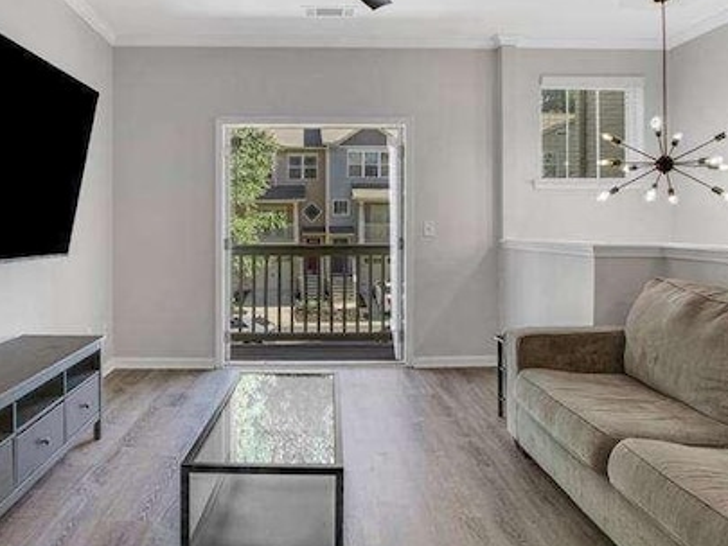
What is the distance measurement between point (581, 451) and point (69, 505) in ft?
6.84

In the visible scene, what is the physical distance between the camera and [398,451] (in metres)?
3.36

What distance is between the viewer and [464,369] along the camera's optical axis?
526cm

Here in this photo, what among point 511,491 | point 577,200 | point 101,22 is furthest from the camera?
point 577,200

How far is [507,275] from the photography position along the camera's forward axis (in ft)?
16.9

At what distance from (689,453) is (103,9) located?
173 inches

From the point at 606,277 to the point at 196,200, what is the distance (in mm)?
3135

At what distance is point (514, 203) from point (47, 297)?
3579mm

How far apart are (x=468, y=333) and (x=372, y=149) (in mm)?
11046

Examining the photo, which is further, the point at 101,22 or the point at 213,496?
the point at 101,22

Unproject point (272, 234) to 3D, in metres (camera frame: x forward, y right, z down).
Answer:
(15.99, -2.36, -0.99)

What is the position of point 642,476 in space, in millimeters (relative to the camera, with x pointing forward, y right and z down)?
(2015, 848, 623)

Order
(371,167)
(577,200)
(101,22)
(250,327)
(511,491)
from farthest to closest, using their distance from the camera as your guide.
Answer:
1. (371,167)
2. (250,327)
3. (577,200)
4. (101,22)
5. (511,491)

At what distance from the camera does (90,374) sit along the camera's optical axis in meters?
3.26

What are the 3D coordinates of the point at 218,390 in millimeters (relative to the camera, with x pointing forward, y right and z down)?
(4489, -1048, 840)

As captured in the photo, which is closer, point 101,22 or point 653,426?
point 653,426

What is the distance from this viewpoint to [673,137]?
5420mm

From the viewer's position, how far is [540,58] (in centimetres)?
532

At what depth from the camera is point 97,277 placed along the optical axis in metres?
4.67

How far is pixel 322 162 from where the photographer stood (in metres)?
16.4

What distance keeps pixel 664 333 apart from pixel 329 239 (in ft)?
45.6

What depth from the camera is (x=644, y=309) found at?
10.3 ft

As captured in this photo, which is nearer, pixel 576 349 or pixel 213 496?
pixel 213 496
